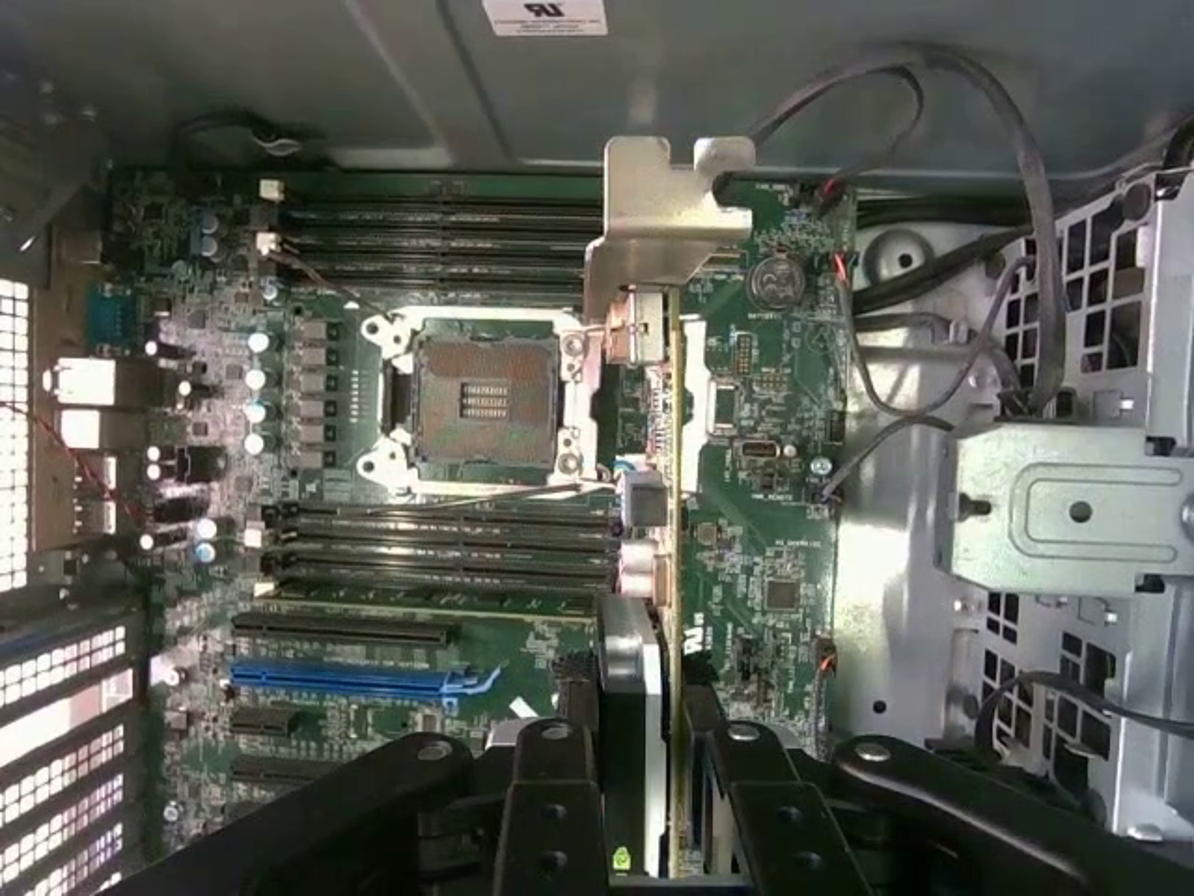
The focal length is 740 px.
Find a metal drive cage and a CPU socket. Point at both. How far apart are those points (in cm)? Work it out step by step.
Metal drive cage: at (1062, 503), depth ~ 20.8 cm
CPU socket: at (480, 398), depth ~ 29.5 cm
Difference across the image ~ 18.3 cm
Depth difference = 29.5 - 20.8 = 8.7 cm
Total distance = sqrt(difference across the image**2 + depth difference**2) = sqrt(18.3**2 + 8.7**2) = 20.3 cm
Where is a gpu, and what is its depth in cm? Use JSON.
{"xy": [637, 579], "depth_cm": 15.5}
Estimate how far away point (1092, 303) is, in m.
0.237
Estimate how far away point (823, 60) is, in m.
0.194
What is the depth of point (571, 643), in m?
0.299
